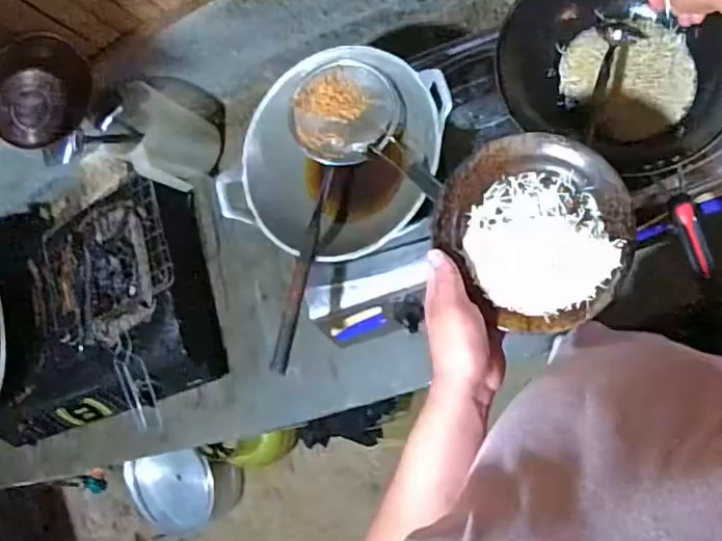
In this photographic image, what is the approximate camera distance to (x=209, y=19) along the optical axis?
0.93 m

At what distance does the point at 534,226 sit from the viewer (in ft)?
1.93

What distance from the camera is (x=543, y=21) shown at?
0.76m

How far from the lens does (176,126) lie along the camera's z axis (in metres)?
1.09

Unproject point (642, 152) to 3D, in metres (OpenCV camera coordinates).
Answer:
(0.330, -0.141, 0.695)

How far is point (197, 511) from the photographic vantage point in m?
1.71

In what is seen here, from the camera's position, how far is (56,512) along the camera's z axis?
2.19 metres

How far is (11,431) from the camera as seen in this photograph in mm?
1285

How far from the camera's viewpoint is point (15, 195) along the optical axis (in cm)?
131.5

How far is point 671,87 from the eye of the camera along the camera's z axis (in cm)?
74.5
